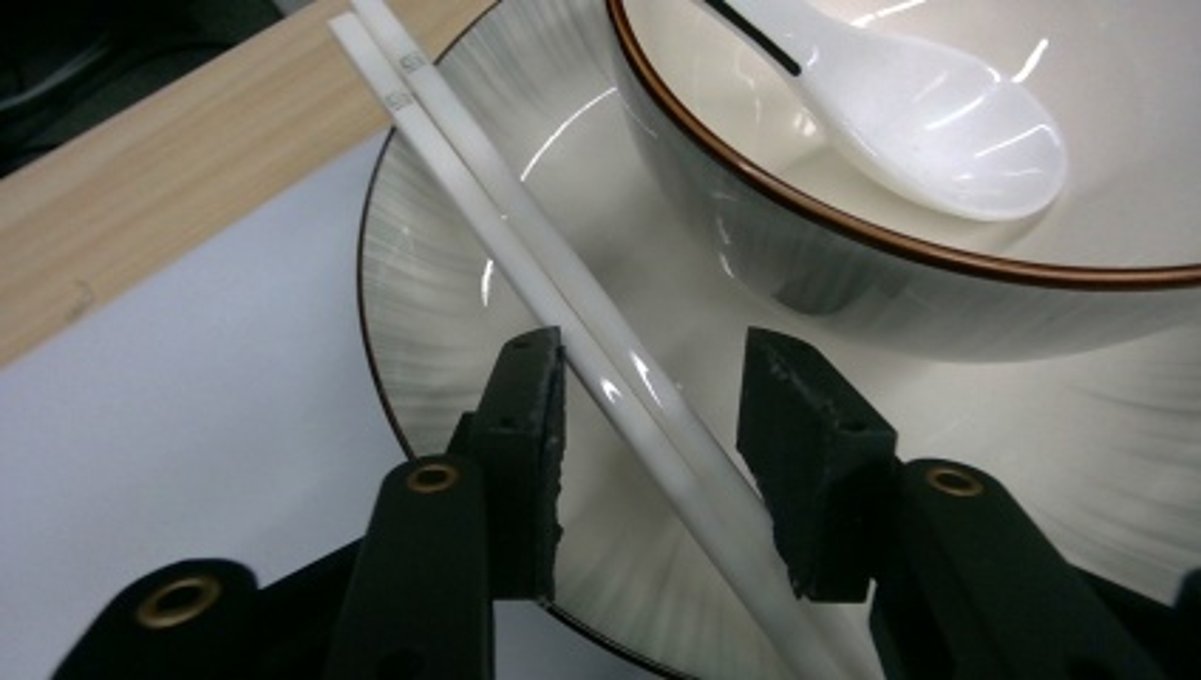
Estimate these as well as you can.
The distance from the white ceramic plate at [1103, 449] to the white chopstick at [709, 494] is eight centimetres.
